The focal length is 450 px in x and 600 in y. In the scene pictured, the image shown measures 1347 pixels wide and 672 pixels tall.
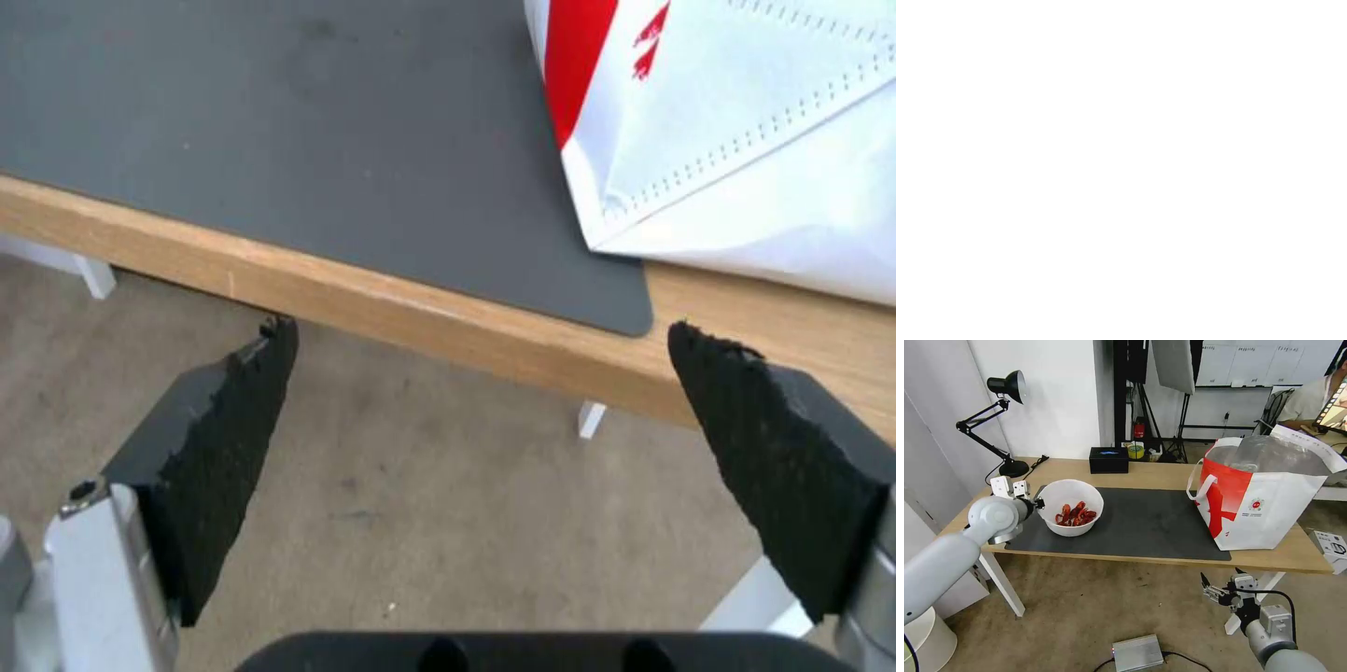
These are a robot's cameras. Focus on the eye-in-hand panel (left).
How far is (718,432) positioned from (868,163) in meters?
0.150

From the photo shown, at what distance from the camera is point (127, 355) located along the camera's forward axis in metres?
1.043

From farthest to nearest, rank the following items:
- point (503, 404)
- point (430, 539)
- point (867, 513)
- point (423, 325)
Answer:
point (503, 404)
point (430, 539)
point (423, 325)
point (867, 513)

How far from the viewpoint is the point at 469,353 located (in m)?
0.207

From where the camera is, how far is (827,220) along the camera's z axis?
19.9cm

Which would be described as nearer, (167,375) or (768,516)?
(768,516)

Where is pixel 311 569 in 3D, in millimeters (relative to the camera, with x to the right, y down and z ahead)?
(-268, 325, 863)

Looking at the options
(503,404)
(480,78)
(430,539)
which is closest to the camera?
(480,78)

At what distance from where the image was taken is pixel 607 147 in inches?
8.06

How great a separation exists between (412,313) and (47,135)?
213 mm

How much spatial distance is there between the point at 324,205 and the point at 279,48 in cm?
15.4

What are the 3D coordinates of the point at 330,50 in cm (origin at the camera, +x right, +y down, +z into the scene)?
(-9.0, -15.7, 32.9)

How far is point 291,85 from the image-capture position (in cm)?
29.6

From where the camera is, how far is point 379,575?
2.880ft

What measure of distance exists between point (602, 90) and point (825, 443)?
0.152 metres

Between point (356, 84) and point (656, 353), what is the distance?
0.229m

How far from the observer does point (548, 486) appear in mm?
1043

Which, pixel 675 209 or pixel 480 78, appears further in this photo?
pixel 480 78

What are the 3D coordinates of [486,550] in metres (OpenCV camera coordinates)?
(0.068, 0.324, 0.941)

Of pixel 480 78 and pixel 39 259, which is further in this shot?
pixel 39 259

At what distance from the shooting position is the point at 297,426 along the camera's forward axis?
102.0 centimetres

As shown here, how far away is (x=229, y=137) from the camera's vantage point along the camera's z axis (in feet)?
0.841

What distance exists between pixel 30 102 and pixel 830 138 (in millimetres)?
400
